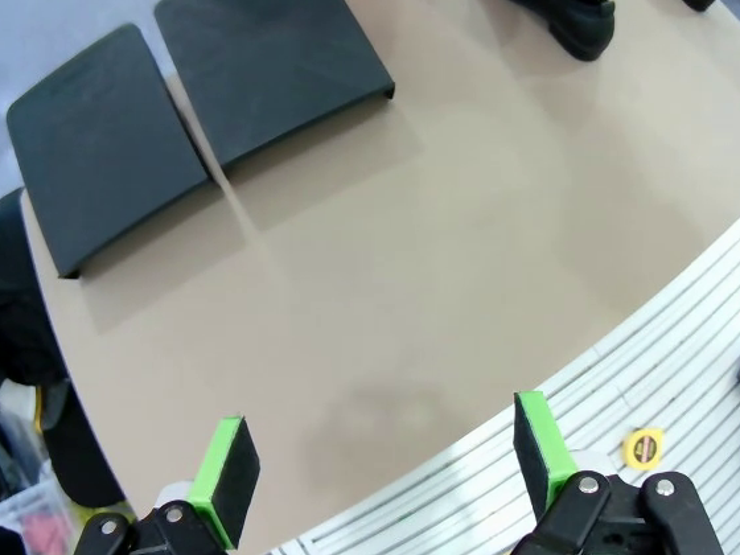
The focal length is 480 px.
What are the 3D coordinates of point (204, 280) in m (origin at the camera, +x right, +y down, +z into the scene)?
(-0.187, 0.004, 0.521)

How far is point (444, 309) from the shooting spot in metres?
0.50

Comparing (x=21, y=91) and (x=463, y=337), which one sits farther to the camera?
(x=21, y=91)

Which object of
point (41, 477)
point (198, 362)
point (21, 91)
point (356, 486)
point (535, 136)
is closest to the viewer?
point (356, 486)

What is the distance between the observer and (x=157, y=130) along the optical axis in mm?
476

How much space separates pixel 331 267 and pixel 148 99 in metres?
0.28

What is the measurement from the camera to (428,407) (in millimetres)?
479

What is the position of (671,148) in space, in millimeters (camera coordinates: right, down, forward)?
(403, -173, 537)

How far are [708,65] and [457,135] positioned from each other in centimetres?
46.1

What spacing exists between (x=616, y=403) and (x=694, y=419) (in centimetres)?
14.5

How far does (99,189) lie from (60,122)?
4.34 inches

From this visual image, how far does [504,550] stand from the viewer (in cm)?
56.0

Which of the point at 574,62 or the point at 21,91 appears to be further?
the point at 21,91

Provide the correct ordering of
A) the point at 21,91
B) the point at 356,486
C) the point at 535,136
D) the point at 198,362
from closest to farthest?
the point at 356,486 < the point at 198,362 < the point at 535,136 < the point at 21,91

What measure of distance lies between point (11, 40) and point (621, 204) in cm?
283.8

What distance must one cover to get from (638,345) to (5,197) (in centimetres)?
113.4

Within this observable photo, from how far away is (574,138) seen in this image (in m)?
0.54

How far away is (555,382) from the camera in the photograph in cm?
61.4

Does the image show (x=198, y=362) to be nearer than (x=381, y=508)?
Yes

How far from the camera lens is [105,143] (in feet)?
1.55

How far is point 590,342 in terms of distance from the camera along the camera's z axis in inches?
19.11

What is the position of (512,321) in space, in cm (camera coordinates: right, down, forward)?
(15.1, 4.7, 49.5)

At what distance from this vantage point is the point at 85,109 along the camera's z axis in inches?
18.50
